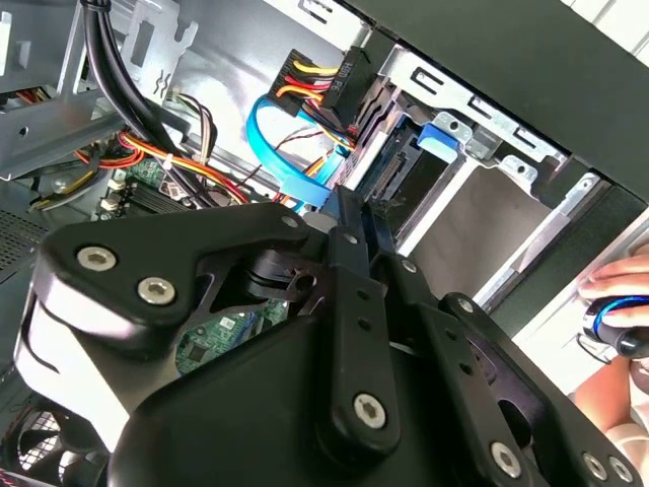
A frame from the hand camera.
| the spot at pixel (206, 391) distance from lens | 6.2 cm. |
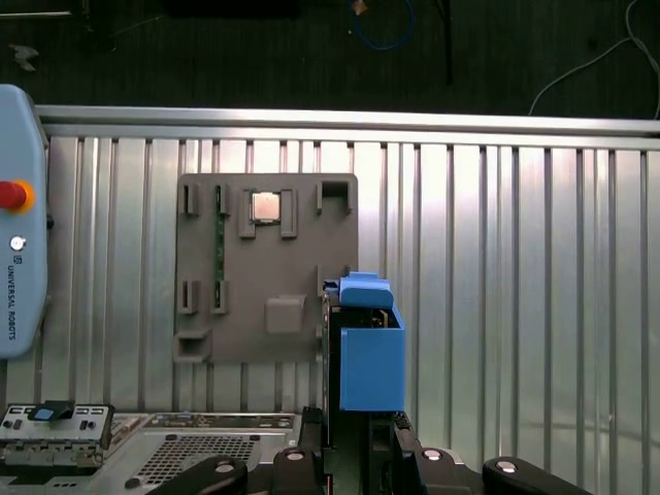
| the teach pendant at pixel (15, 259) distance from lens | 43.2 cm. |
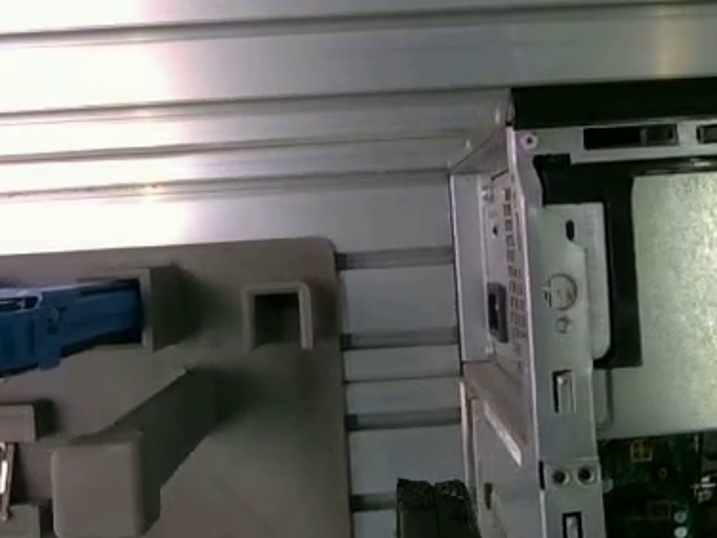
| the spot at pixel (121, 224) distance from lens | 37.6 cm. |
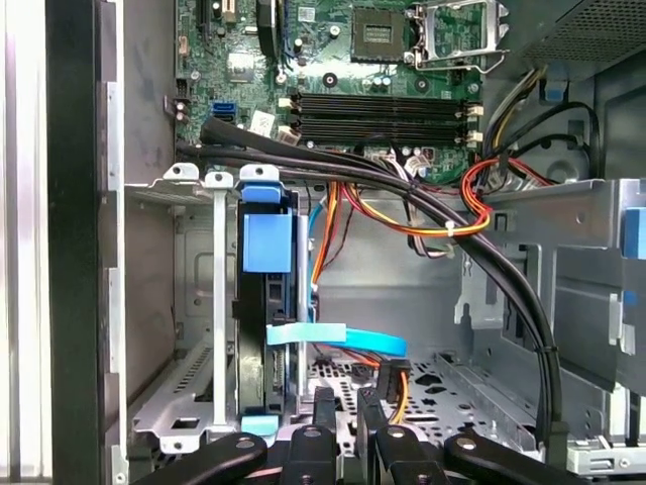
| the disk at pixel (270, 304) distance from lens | 18.6 cm. |
